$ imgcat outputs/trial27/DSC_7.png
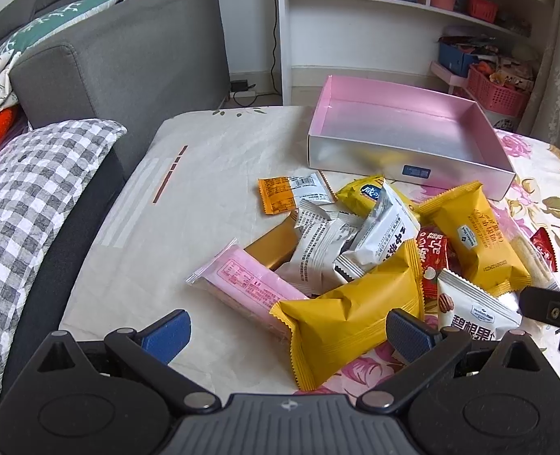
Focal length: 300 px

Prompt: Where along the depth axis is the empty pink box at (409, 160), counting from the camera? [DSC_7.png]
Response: About 303 mm.

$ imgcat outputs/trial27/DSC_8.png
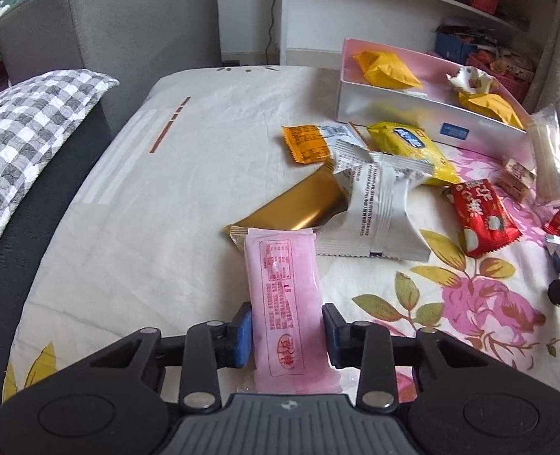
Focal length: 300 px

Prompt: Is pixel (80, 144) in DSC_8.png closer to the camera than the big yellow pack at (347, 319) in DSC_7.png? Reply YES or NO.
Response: NO.

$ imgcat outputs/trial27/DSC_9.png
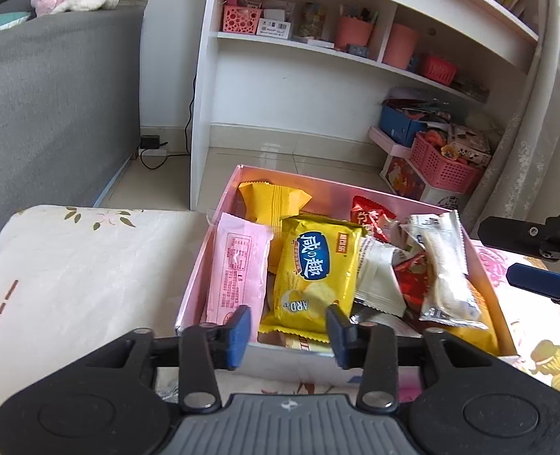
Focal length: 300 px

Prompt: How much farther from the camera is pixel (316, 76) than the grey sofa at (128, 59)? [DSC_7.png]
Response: About 742 mm.

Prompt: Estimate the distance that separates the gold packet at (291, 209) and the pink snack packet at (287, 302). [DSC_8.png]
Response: About 81 mm.

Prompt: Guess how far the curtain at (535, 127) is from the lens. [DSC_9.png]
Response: About 555 mm.

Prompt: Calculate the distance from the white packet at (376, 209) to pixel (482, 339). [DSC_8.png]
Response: About 109 mm.

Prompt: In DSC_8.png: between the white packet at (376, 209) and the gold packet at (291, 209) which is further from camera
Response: The gold packet.

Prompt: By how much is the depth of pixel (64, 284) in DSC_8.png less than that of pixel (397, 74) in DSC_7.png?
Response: 959 mm.

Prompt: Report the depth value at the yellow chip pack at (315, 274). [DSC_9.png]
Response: About 197 mm.

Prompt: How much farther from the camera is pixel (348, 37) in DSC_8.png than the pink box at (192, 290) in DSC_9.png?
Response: 857 mm.

